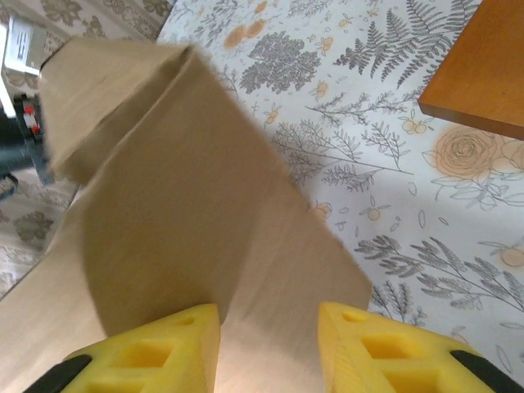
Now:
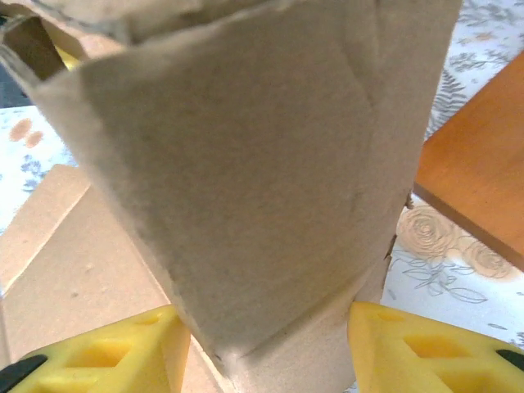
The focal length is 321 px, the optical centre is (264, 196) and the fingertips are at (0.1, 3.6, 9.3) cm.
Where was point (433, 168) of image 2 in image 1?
[455, 87]
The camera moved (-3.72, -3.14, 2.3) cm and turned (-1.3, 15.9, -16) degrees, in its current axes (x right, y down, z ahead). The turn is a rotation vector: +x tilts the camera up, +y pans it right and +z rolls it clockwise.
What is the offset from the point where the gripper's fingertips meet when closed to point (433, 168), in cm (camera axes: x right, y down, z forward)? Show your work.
Match in image 1: (455, 87)
Lens distortion: small
Without the rotation = (455, 87) rotated by (1.3, -15.9, 16) degrees = (371, 132)
Parallax in x = 371 - 433 = -62 px
Pixels from centre = 371 - 264 = 107 px
Depth = (focal length · move right - pixels from centre · move ahead) / parallax = (321 · (-3.72) - 107 · 2.3) / (-62) = (-1194.12 - 246.1) / (-62) = -1440.22 / (-62) = 23.2 cm
Right of the camera ≈ 12.4 cm
Down from the camera ≈ -2.0 cm
From the fingertips = (right, down, depth) - fingertips = (12.4, -2.0, 23.2) - (0.1, 3.6, 9.3) = (12.3, -5.6, 13.9) cm
Would closing now pinch that exact spot? no
